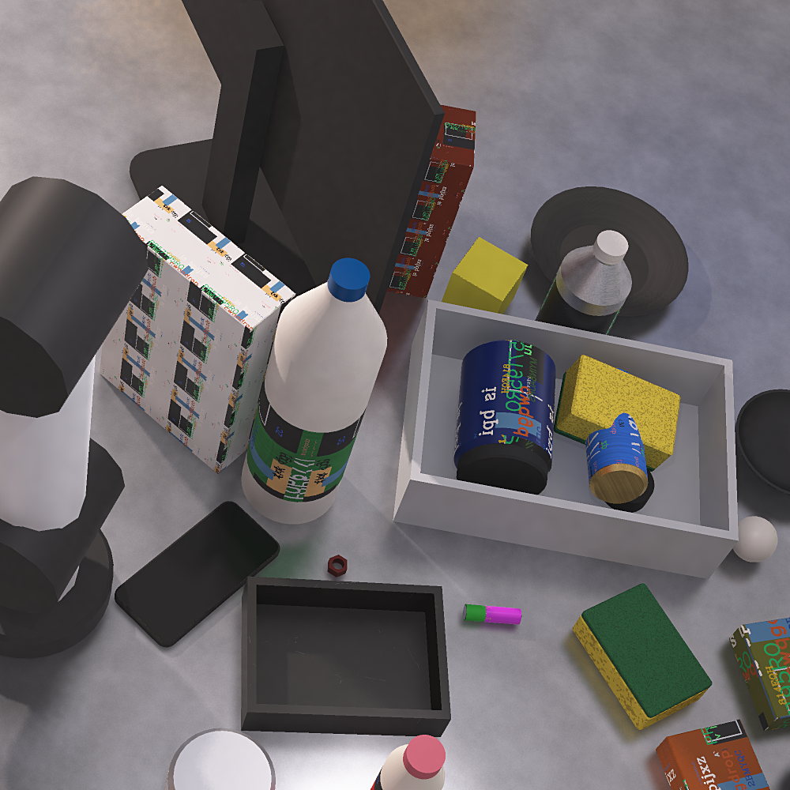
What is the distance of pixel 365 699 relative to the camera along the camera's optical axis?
4.531 ft

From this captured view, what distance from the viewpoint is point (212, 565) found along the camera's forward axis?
141.6cm

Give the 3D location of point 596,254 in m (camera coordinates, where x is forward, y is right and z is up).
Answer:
(1.507, 0.186, 0.129)

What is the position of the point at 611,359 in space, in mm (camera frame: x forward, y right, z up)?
(1577, 208, 34)

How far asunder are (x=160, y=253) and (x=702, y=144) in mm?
763

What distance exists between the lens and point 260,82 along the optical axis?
4.671 feet

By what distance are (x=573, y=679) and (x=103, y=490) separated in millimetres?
450

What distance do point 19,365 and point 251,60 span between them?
489 millimetres

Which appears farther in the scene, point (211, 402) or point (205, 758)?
point (211, 402)

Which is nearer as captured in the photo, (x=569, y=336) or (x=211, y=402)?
(x=211, y=402)

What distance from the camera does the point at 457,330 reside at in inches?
61.45

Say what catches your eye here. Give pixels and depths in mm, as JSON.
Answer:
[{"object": "bottle", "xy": [314, 396], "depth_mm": 1295}, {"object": "ball", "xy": [755, 539], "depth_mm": 1508}]

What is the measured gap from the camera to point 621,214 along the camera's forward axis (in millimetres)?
1736

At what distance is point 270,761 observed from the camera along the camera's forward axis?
1303 mm

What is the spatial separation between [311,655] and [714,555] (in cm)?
37.9

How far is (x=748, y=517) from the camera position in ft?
5.02

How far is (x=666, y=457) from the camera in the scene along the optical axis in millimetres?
1522
